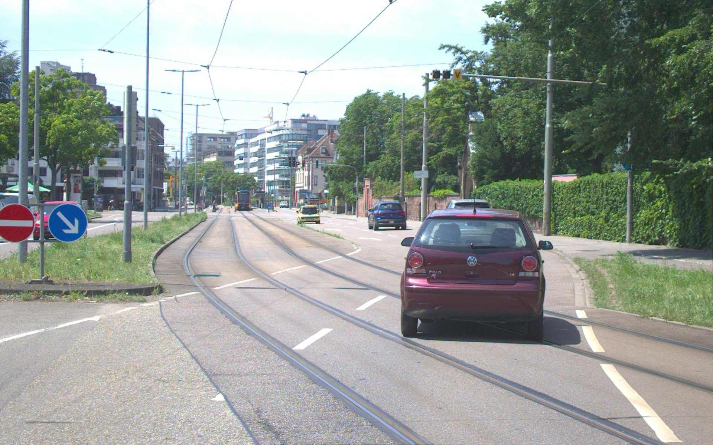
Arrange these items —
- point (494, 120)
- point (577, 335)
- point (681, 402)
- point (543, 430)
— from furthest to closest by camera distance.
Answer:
1. point (494, 120)
2. point (577, 335)
3. point (681, 402)
4. point (543, 430)

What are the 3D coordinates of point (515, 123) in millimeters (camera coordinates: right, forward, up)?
(8383, 66255, 4886)

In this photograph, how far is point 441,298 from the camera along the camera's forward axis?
44.0 ft

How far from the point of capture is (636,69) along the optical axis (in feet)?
121

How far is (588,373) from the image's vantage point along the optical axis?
450 inches

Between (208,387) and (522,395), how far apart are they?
2.52 metres

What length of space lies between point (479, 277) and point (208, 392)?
4.24 m

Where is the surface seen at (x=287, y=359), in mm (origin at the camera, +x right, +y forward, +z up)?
(-632, 12054, -1334)

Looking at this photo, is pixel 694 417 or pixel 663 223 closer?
pixel 694 417

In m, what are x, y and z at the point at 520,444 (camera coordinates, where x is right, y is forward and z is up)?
(1.04, 7.99, -1.41)

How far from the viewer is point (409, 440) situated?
8.14 metres

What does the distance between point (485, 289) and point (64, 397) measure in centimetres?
528

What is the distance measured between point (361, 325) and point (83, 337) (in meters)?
3.60

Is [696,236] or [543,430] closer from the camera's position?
[543,430]

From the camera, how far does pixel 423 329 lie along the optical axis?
13994mm

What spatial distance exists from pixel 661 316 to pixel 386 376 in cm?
689

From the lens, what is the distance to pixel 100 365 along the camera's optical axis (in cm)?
1145

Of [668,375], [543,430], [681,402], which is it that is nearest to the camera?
[543,430]

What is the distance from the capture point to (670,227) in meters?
41.2

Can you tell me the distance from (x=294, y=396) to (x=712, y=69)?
22.3 m

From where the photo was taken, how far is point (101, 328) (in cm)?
1476

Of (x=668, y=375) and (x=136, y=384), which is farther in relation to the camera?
(x=668, y=375)

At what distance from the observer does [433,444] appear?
26.1 ft
